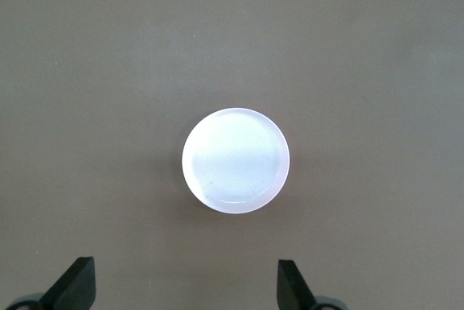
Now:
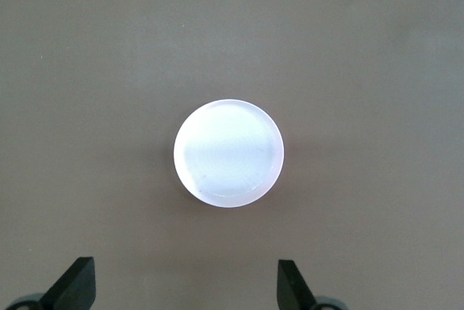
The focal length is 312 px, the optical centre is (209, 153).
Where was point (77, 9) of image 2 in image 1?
[92, 17]
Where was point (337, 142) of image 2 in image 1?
[341, 151]
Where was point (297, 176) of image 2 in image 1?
[302, 184]
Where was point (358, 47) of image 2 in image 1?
[362, 60]
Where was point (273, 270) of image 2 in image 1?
[274, 274]
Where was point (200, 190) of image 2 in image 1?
[207, 196]
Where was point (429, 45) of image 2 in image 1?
[431, 60]
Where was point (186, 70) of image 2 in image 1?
[196, 79]
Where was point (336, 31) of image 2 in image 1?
[342, 45]
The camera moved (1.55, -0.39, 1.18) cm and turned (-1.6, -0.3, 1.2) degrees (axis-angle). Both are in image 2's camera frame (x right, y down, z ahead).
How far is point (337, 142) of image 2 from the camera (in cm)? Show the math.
Same point in image 1: (341, 151)
Lens distortion: small
Corrected for the turn = (341, 151) rotated by (1.6, 0.3, -1.2) degrees = (343, 139)
Disparity in x = 343 - 337 = 6 px, too small to triangulate
Depth by eye ≈ 53.6 cm
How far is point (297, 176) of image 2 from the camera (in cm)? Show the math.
Same point in image 1: (302, 184)
Lens distortion: small
Corrected for the turn = (302, 184) rotated by (1.6, 0.3, -1.2) degrees = (304, 173)
Disparity in x = 304 - 297 = 7 px, too small to triangulate
Depth by eye ≈ 54.8 cm
